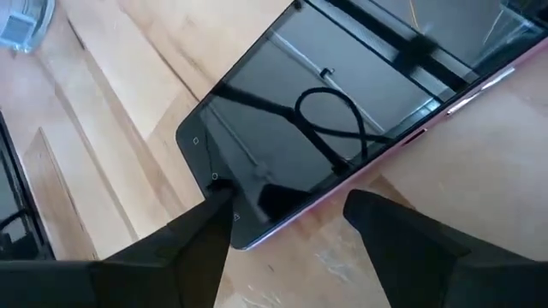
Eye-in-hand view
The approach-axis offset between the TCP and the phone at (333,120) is 1.0 centimeters.
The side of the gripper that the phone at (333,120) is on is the right.
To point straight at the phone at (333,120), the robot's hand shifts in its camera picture up.
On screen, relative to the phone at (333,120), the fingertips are lower.
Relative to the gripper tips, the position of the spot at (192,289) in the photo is lower.
